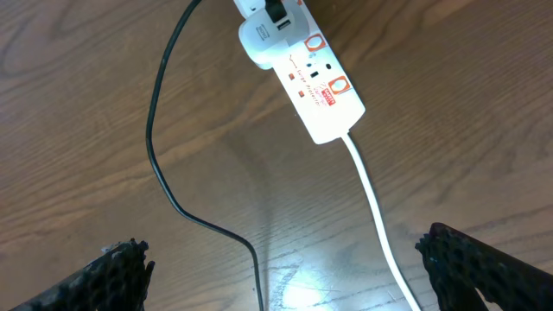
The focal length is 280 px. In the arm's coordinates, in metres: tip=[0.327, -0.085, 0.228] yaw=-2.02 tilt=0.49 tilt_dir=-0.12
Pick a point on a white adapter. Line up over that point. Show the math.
White adapter: pixel (287, 47)
Spot straight below the gripper: (308, 191)
Error right in the image ≈ -0.018 m
Error up in the image ≈ 0.147 m
Image right, in the arm's axes = (cos(yaw), sin(yaw)) = (cos(-2.02), sin(-2.02)) = (-0.434, -0.901)
Image up, in the arm's axes = (-sin(yaw), cos(yaw)) = (0.901, -0.434)
Move = error right * image right + error up * image up = -0.018 * (-0.434, -0.901) + 0.147 * (0.901, -0.434) = (0.140, -0.048) m
New position = tip + move = (0.327, -0.085) + (0.140, -0.048) = (0.467, -0.133) m
Distance to move = sqrt(0.140^2 + (-0.048)^2) = 0.148 m
Lined up before moving (within 0.02 m)? 0.148 >= 0.02, so no
